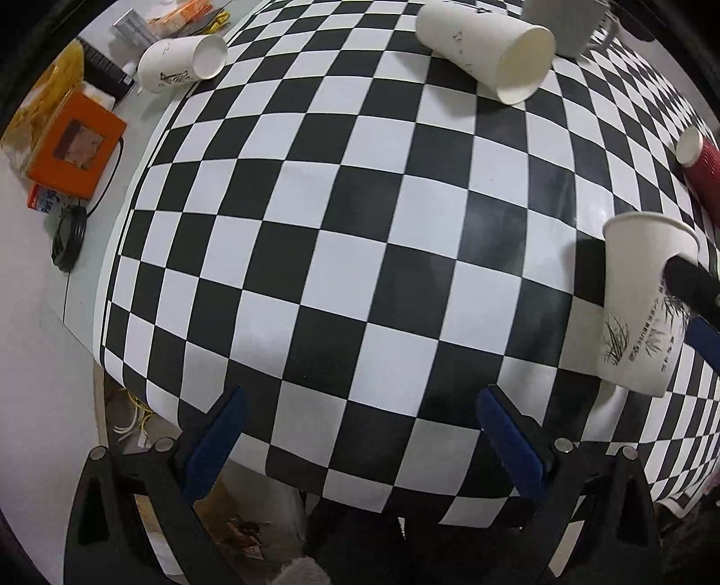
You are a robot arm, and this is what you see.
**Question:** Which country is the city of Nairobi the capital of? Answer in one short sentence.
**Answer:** Nairobi is the capital of Kenya.

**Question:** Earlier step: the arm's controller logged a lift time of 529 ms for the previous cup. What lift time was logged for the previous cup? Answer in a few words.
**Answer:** 529 ms

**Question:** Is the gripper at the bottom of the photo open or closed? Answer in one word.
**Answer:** Open

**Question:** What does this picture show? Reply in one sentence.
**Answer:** A robot gripper with blue-padded fingers reaches over a black-and-white checkered table with several paper cups on it, and assorted items, including an orange box, lie off to the left.

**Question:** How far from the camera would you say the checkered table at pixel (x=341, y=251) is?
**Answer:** 17.6 centimetres

